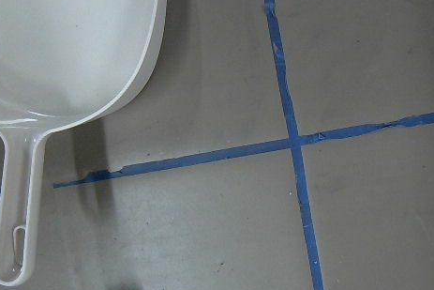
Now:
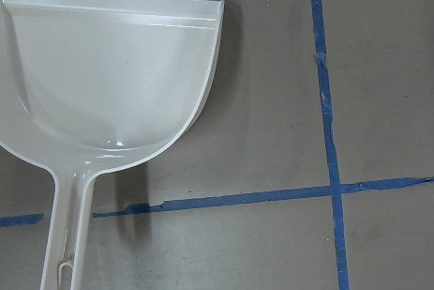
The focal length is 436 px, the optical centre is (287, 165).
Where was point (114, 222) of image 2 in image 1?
[76, 192]
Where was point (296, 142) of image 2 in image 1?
[251, 96]
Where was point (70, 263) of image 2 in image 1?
[24, 225]
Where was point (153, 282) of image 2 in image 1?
[118, 249]
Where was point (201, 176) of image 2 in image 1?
[158, 138]
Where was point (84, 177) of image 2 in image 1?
[35, 140]
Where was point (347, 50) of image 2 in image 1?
out of view
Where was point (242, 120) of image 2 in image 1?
[195, 78]
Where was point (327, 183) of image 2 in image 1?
[285, 136]
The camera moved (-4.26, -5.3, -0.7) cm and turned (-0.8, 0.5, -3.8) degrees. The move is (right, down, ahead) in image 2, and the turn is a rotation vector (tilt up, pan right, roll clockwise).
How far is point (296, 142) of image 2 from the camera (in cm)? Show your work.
Match in image 1: (251, 96)
Lens distortion: small
Corrected for the turn = (251, 96) rotated by (0.8, -0.5, 3.8) degrees = (252, 87)
Parallax in y = 87 - 142 = -55 px
Pixels from centre = 87 - 165 = -78 px
Depth = (focal length * move down - pixels from centre * move ahead) / parallax = (436 * (-5.3) - (-78) * (-0.7)) / (-55) = (-2310.8 - 54.6) / (-55) = -2365.4 / (-55) = 43.0 cm
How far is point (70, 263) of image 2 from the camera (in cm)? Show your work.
Match in image 1: (24, 225)
Lens distortion: small
Corrected for the turn = (24, 225) rotated by (0.8, -0.5, 3.8) degrees = (16, 201)
Parallax in y = 201 - 263 = -62 px
Pixels from centre = 201 - 165 = 36 px
Depth = (focal length * move down - pixels from centre * move ahead) / parallax = (436 * (-5.3) - 36 * (-0.7)) / (-62) = (-2310.8 - (-25.2)) / (-62) = -2285.6 / (-62) = 36.9 cm
